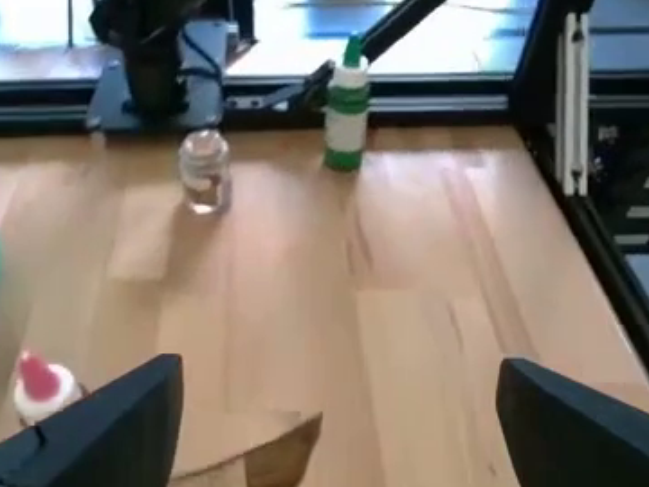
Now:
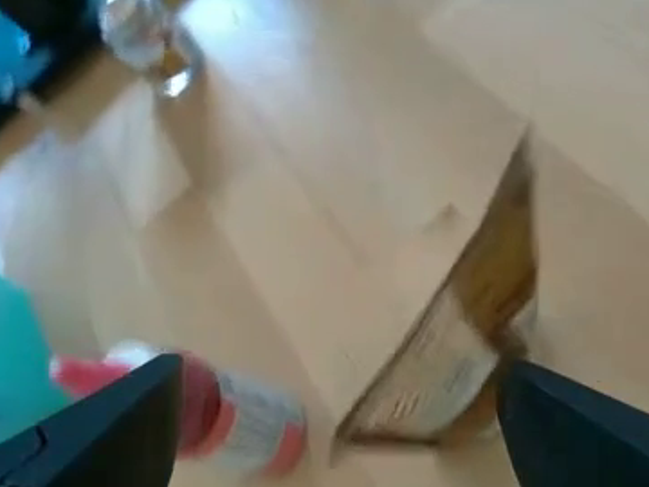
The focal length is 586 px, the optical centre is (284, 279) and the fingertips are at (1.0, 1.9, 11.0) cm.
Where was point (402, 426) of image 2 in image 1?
out of view
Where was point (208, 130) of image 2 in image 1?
[198, 252]
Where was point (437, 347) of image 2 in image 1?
[222, 483]
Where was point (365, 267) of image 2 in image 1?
[222, 409]
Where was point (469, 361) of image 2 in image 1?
out of view
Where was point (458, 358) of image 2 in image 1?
out of view
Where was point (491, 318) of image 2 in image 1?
out of view
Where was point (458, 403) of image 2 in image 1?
out of view
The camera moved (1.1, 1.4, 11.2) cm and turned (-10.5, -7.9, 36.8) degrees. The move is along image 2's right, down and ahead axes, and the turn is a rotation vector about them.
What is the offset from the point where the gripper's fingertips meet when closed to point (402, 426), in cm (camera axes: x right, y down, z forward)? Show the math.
In image 1: out of view, so can't triangulate
Estimated depth ≈ 16.5 cm
Right of the camera = (x - centre x) · depth / focal length = (402 - 284) · 16.5 / 586 = 3.3 cm
Down from the camera = (y - centre y) · depth / focal length = (426 - 279) · 16.5 / 586 = 4.1 cm
Offset = (right, down, depth) - fingertips = (3.3, 4.1, 16.5) - (1.0, 1.9, 11.0) = (2.3, 2.2, 5.5) cm
Between the fingers? no
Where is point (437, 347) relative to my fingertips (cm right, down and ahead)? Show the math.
In image 1: (222, 483)
Lens distortion: small
With the camera's turn undone = (222, 483) rotated by (10.5, 7.9, -36.8) degrees = (396, 348)
Shift in x = 396 - 437 = -41 px
Pixels from centre = 396 - 284 = 112 px
Depth = (focal length · move right - pixels from centre · move ahead) / shift = (586 · 1.1 - 112 · 11.2) / (-41) = (644.6 - 1254.4) / (-41) = -609.8 / (-41) = 14.9 cm
Right of the camera = (x - centre x) · depth / focal length = (437 - 284) · 14.9 / 586 = 3.9 cm
Down from the camera = (y - centre y) · depth / focal length = (347 - 279) · 14.9 / 586 = 1.7 cm
Offset = (right, down, depth) - fingertips = (3.9, 1.7, 14.9) - (1.0, 1.9, 11.0) = (2.9, -0.2, 3.9) cm
Between the fingers? no
